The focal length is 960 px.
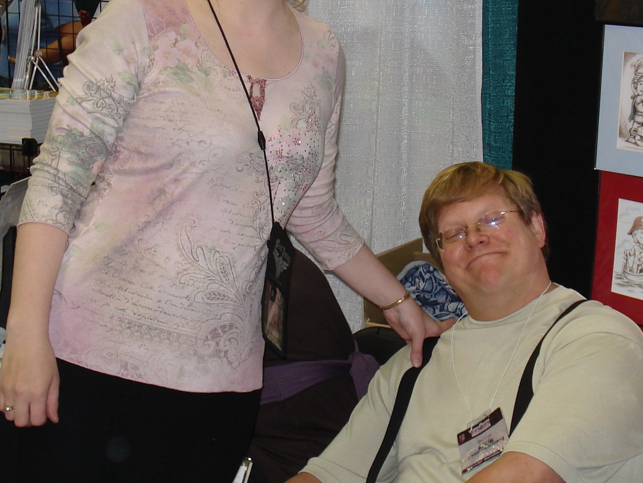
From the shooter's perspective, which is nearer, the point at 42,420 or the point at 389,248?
the point at 42,420

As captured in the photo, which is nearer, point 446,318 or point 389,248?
point 446,318

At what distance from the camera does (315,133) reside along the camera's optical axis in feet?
4.68

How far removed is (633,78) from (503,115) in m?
0.37

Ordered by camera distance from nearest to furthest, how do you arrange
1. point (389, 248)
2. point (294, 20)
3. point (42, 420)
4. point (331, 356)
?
1. point (42, 420)
2. point (294, 20)
3. point (331, 356)
4. point (389, 248)

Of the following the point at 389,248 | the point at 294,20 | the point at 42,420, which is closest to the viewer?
the point at 42,420

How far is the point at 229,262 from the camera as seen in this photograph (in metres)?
1.32

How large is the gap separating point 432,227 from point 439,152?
0.93 metres

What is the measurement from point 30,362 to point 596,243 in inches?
53.7

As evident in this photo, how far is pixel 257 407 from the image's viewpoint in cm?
150

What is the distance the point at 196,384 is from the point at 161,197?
263 millimetres

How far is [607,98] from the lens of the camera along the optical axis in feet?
6.76

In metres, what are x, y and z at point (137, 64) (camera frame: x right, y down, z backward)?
(-0.25, -0.24, -1.28)

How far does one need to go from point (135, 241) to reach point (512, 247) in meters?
0.61

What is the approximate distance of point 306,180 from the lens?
1432 millimetres

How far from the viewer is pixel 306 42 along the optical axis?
1466mm

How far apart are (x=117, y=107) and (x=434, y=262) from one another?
40.3 inches

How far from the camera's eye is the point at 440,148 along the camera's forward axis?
8.19 feet

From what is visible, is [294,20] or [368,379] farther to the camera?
[368,379]

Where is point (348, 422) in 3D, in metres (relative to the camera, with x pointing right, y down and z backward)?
(0.05, 0.32, -1.70)

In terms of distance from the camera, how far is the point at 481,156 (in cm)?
242

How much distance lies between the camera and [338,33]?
101 inches

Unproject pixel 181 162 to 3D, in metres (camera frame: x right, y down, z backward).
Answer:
(-0.19, -0.11, -1.28)
